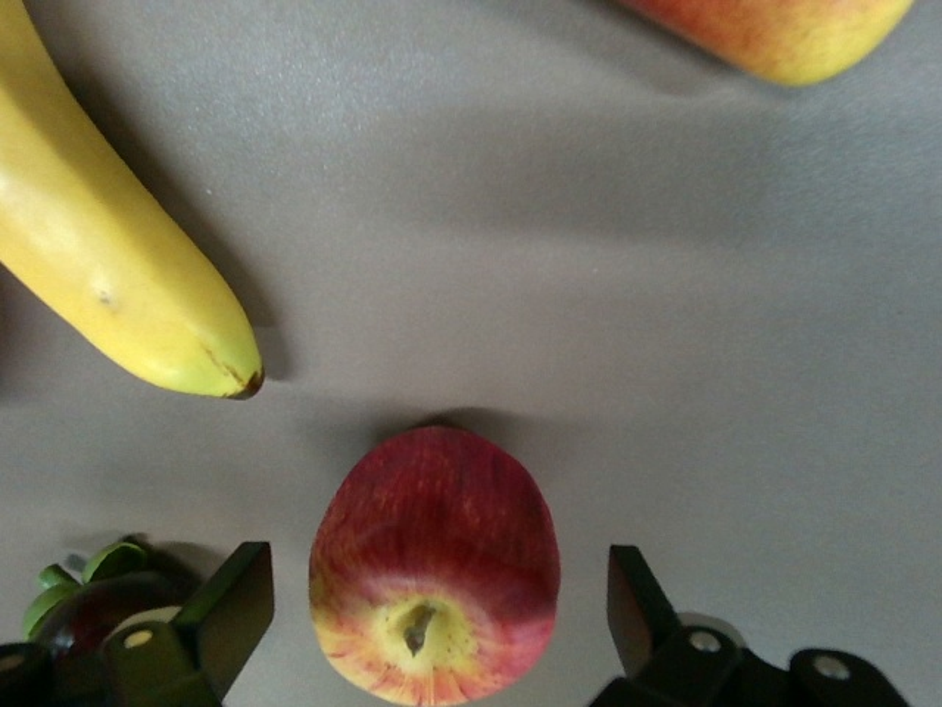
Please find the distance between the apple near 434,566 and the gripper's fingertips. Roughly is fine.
3cm
